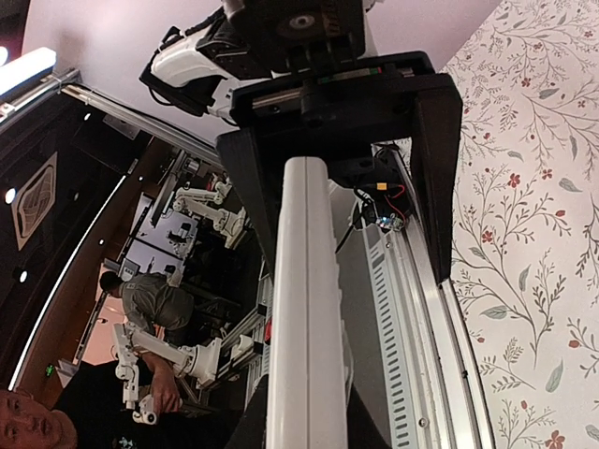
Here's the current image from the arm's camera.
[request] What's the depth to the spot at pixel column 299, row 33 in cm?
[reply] about 8.9 cm
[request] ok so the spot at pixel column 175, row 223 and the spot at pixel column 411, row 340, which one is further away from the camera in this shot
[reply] the spot at pixel column 175, row 223
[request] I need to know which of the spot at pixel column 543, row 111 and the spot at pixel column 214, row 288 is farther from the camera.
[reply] the spot at pixel column 214, row 288
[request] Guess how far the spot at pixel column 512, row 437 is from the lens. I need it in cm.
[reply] about 19.7 cm
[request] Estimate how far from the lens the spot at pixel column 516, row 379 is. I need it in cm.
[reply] about 22.7 cm
